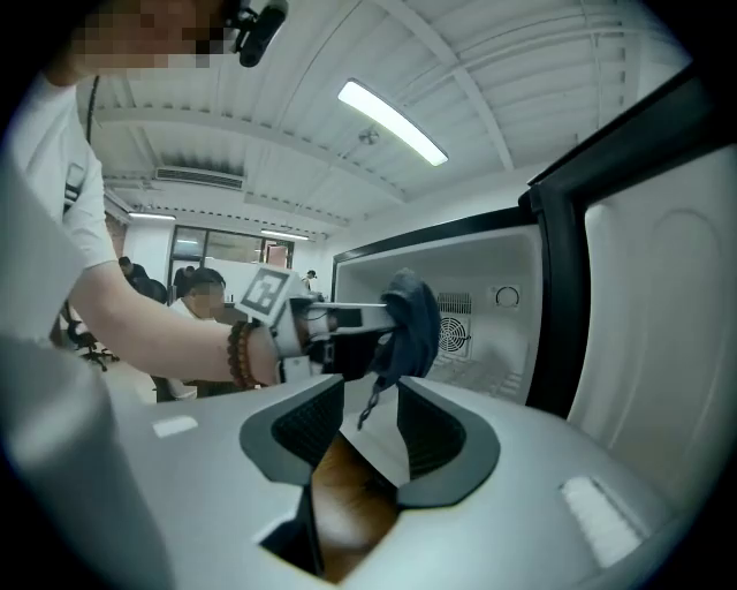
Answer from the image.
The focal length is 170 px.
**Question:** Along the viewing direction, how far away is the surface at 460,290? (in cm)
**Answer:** 37.8 cm.

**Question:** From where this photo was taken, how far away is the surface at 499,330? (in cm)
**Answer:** 30.3 cm.

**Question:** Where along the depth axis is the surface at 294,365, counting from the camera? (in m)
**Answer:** 0.162 m.

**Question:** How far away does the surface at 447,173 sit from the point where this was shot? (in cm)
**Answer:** 206.2 cm.

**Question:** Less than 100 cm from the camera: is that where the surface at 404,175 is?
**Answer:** No.

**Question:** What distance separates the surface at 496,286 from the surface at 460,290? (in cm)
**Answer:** 8.4 cm.

